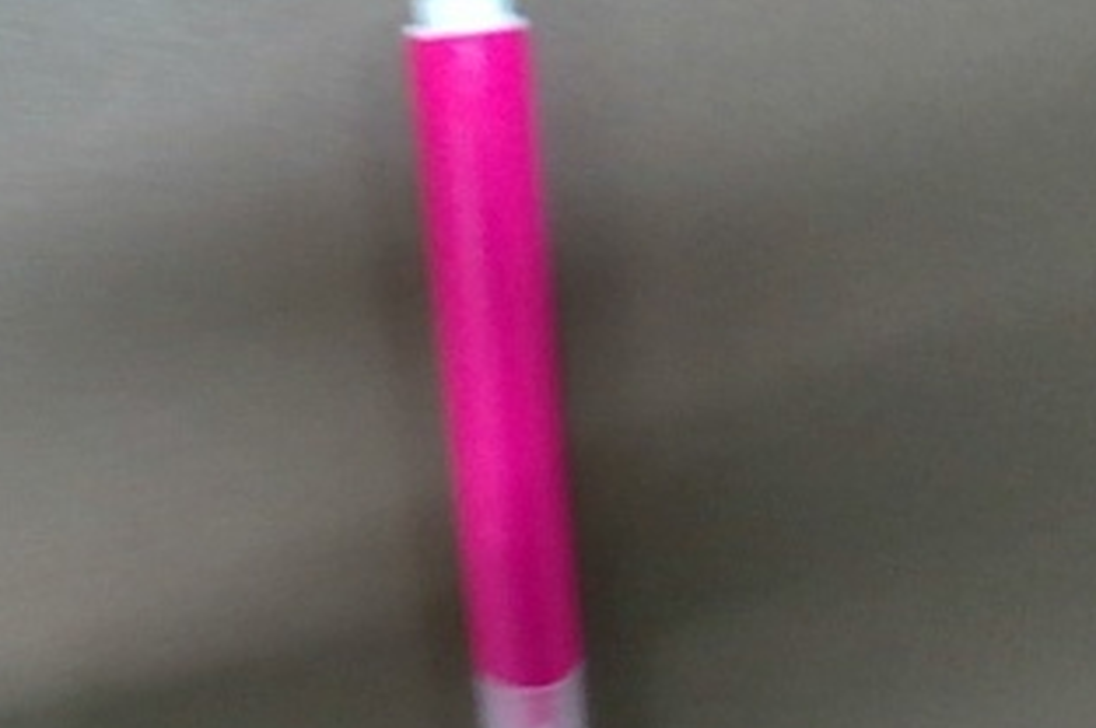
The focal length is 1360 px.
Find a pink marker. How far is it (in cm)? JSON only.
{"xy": [467, 40], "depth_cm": 16.8}
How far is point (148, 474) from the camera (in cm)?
19.4
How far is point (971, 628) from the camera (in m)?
0.205
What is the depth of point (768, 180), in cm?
18.7
